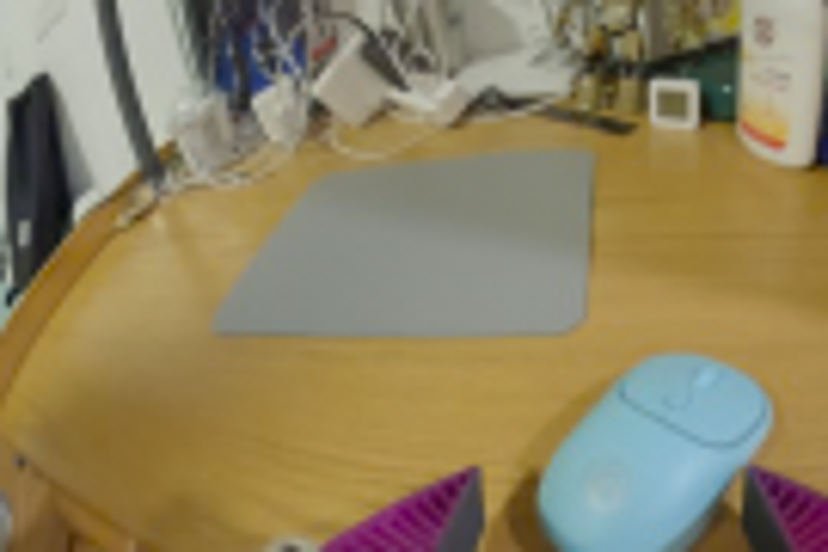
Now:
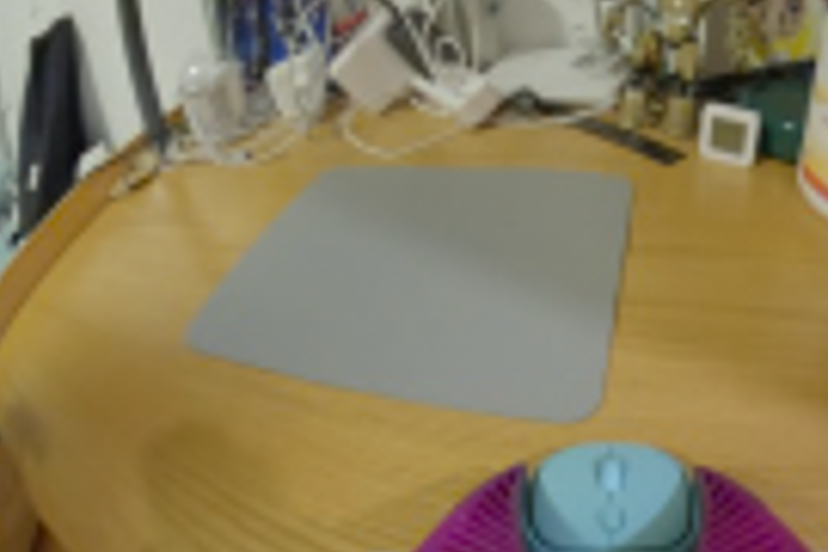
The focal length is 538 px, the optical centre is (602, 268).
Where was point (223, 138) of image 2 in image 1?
[218, 163]
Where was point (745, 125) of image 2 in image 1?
[686, 93]
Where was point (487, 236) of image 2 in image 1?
[474, 208]
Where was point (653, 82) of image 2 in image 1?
[603, 69]
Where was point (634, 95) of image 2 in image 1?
[588, 81]
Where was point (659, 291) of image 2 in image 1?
[625, 231]
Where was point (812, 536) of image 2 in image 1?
[778, 398]
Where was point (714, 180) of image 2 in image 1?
[665, 143]
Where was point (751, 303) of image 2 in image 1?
[705, 231]
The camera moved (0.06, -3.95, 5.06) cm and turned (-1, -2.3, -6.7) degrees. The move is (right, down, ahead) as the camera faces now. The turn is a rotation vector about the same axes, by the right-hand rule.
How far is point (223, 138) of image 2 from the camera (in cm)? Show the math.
Same point in image 1: (218, 163)
Lens distortion: too large to triangulate
Depth by eye ≈ 47.8 cm
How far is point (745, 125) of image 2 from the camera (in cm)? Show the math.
Same point in image 1: (686, 93)
Lens distortion: too large to triangulate
Depth by eye ≈ 38.6 cm
